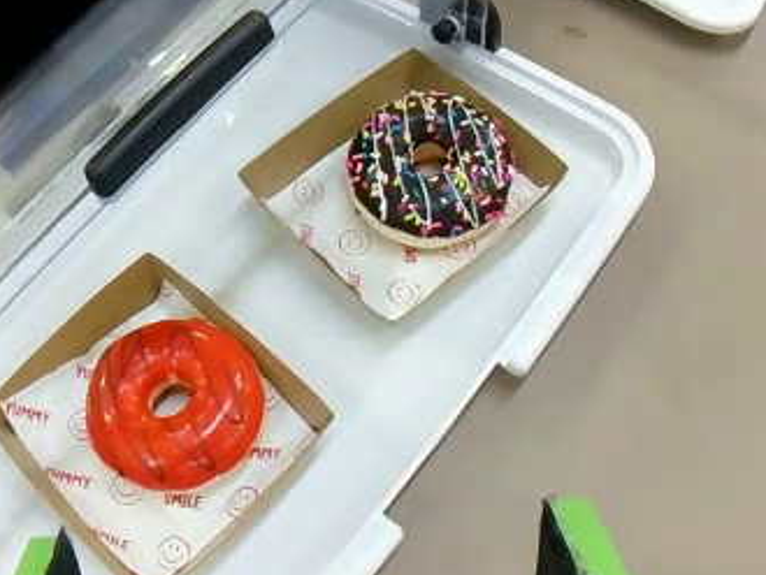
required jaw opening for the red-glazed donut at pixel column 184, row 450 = 9.0cm.
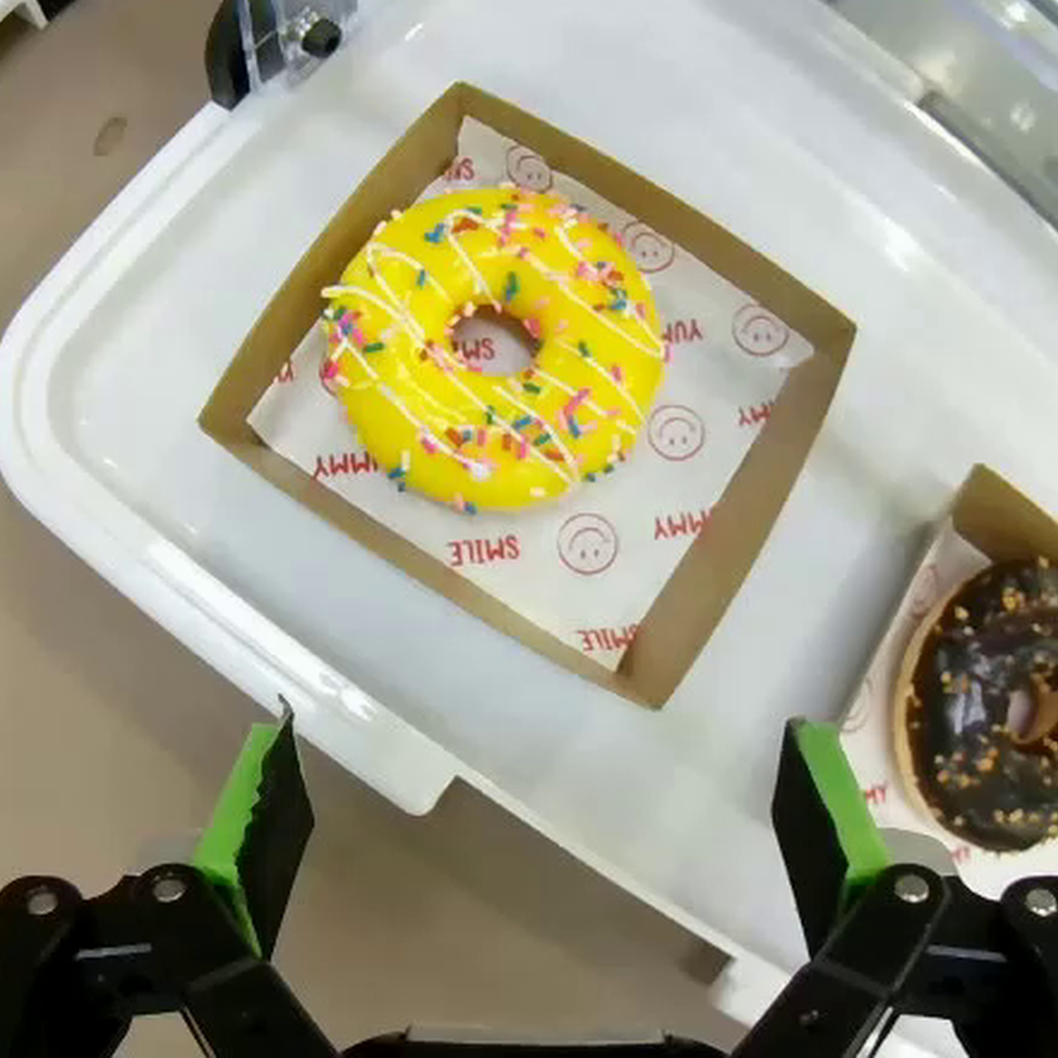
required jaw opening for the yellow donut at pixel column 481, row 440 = 8.7cm.
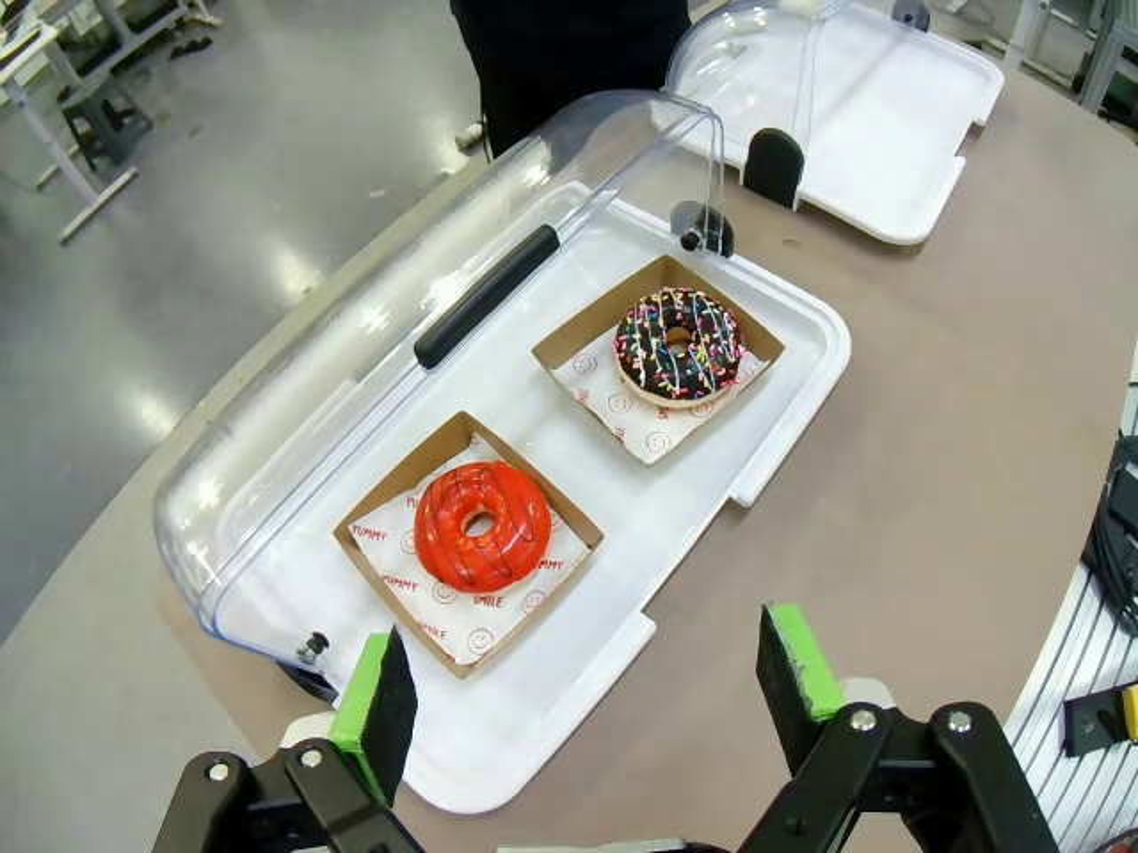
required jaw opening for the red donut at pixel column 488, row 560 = 9.0cm.
